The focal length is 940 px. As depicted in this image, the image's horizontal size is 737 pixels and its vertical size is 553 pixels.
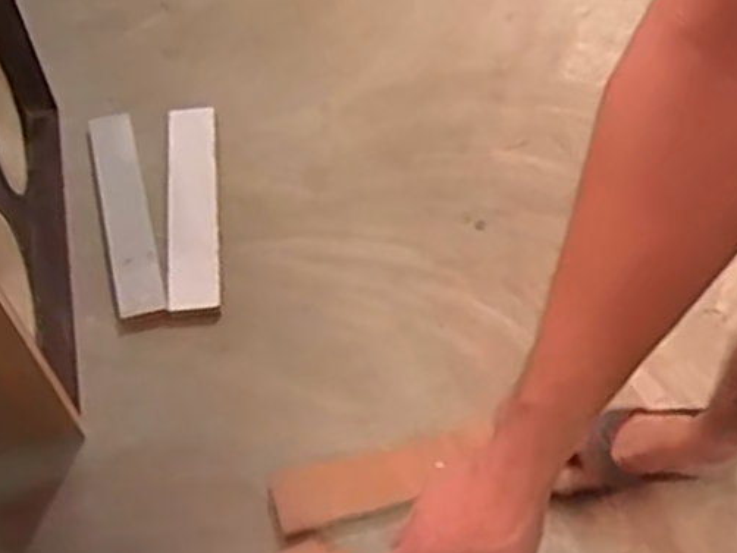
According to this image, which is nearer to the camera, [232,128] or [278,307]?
[278,307]

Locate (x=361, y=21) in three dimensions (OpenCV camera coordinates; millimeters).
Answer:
(-12, -421, 1573)

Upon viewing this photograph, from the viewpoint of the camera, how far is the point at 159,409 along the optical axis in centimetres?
118.1

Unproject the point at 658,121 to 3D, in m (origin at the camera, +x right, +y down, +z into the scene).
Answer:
(0.114, -0.061, 0.380)

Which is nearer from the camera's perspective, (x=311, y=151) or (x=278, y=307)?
(x=278, y=307)

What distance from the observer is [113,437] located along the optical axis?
3.799ft

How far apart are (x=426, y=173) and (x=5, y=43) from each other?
24.33 inches

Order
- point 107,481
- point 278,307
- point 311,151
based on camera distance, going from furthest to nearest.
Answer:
point 311,151, point 278,307, point 107,481

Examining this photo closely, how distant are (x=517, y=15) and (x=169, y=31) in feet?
1.870

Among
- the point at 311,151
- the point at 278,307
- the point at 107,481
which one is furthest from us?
the point at 311,151

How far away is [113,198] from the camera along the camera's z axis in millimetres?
1340

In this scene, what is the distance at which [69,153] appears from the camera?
1369 millimetres

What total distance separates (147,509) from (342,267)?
1.380 feet

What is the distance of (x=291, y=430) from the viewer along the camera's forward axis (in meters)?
1.165

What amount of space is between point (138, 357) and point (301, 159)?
1.302ft

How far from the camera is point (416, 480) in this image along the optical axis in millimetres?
1112

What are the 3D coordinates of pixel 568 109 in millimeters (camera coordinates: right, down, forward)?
(300, -251, 1446)

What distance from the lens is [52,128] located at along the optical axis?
142.3 cm

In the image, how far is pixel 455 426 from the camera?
114.1 centimetres

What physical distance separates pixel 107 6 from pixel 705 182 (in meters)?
1.360

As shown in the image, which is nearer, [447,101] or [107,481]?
[107,481]

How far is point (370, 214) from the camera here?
136.0cm

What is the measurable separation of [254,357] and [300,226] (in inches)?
8.72
